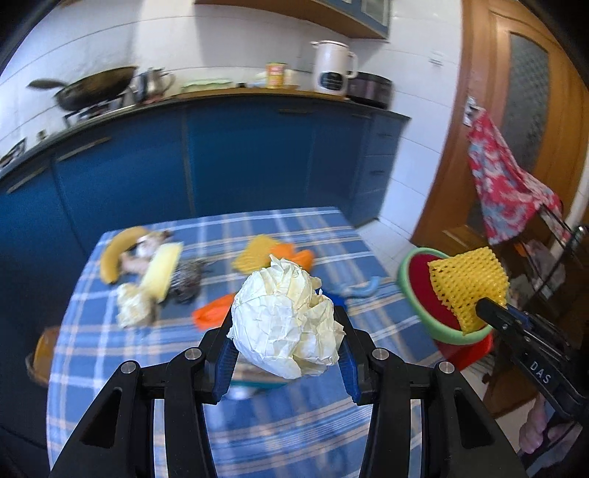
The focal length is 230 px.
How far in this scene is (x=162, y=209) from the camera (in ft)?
1.919

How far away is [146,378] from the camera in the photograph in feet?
0.202

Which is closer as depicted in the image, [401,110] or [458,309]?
[458,309]

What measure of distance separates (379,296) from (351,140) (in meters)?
0.840

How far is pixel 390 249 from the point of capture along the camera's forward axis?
133.1cm

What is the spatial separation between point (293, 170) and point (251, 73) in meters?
0.661

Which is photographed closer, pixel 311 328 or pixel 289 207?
pixel 311 328

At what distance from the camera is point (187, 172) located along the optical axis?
57.6 centimetres

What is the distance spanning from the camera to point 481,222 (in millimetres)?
937

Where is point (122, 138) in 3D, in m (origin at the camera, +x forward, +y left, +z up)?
(0.396, 0.412, 0.279)

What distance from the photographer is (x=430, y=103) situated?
0.917 m

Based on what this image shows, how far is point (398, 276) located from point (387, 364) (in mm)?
372

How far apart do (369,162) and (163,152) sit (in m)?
1.011

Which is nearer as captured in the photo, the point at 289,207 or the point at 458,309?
the point at 458,309

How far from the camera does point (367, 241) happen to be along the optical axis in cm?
137.4

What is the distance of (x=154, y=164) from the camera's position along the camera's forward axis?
1.631ft

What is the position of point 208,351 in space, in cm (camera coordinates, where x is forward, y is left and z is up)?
(7.8, 3.1, -3.9)
